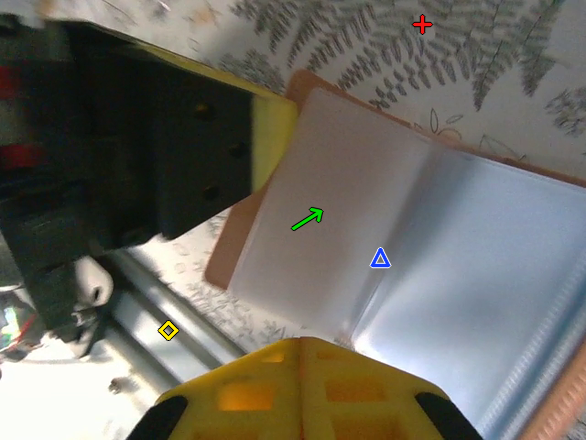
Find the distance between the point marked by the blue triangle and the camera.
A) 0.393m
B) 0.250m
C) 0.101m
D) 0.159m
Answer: D) 0.159m
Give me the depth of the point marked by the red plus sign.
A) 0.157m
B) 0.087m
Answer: A) 0.157m
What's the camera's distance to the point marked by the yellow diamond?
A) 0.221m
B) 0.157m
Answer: A) 0.221m
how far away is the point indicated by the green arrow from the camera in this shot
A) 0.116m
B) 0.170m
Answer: B) 0.170m
